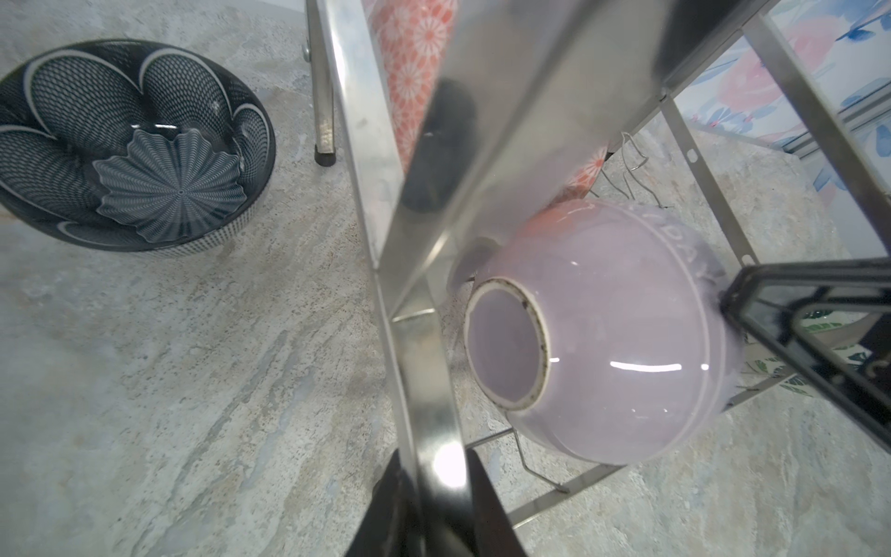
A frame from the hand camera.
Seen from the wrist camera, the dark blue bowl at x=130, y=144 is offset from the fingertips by 7 inches to the left.
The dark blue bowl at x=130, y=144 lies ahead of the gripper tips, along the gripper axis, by 6 inches.
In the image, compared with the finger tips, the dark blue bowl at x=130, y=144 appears higher.
